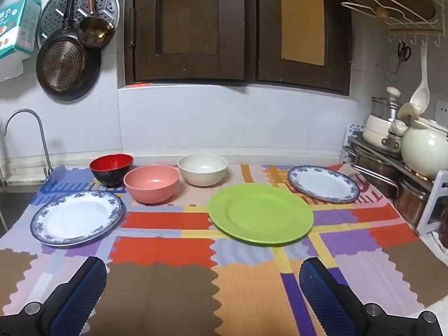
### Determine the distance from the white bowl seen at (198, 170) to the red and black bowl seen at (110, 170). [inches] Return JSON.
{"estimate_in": 9}

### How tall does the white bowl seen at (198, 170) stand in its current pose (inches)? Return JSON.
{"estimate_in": 2}

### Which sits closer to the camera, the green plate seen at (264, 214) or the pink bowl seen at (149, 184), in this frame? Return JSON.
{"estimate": "green plate"}

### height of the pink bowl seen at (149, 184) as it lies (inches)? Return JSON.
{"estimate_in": 2}

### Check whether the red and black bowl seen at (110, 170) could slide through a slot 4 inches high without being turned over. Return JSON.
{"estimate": true}

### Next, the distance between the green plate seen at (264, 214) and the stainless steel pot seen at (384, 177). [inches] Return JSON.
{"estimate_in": 15}

